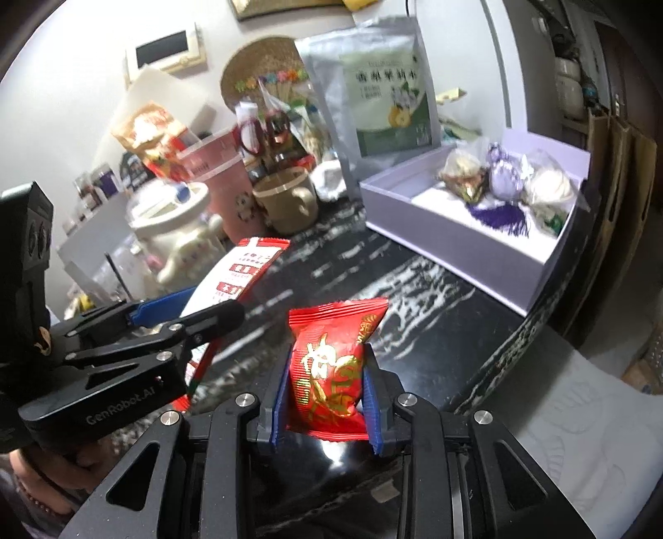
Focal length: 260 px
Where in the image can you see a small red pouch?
(x=327, y=365)
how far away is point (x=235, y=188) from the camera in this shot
31.5 cm
